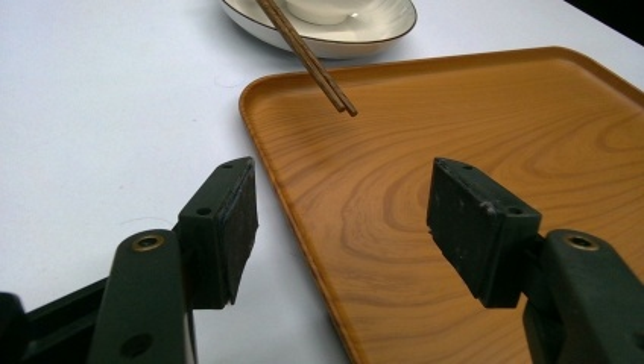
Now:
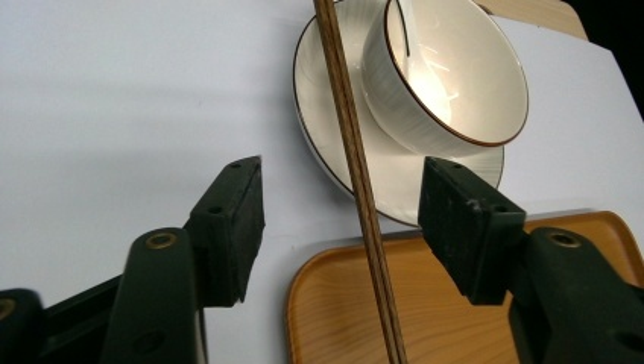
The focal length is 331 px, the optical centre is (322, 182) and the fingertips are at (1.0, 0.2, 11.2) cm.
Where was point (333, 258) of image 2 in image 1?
[278, 87]
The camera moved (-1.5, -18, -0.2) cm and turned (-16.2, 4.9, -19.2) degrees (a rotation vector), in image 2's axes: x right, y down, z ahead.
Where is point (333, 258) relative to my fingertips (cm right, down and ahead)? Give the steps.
In image 1: (278, 87)
Lens distortion: small
Without the rotation = (278, 87) rotated by (16.2, -4.9, 19.2) degrees = (297, -43)
Shift in y = -43 - 258 = -301 px
Pixels from centre = -43 - 182 = -225 px
Depth = (focal length * move down - pixels from centre * move ahead) / shift = (331 * (-18) - (-225) * (-0.2)) / (-301) = (-5958 - 45) / (-301) = -6003 / (-301) = 19.9 cm
Right of the camera = (x - centre x) * depth / focal length = (333 - 322) * 19.9 / 331 = 0.7 cm
Down from the camera = (y - centre y) * depth / focal length = (258 - 182) * 19.9 / 331 = 4.6 cm
From the fingertips = (right, down, depth) - fingertips = (0.7, 4.6, 19.9) - (1.0, 0.2, 11.2) = (-0.3, 4.4, 8.7) cm
If I closed now, would that point be between the fingertips? no
